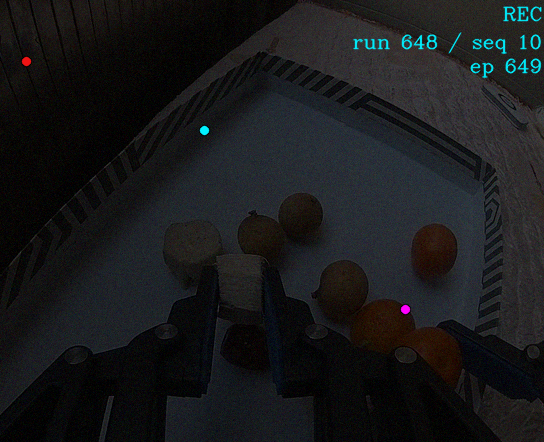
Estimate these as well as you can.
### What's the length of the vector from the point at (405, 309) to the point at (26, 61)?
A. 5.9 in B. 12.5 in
B

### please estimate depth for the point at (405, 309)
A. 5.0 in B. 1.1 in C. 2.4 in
A

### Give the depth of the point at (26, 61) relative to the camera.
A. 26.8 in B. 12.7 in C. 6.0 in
C

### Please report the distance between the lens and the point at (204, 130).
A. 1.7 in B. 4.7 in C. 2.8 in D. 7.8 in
D

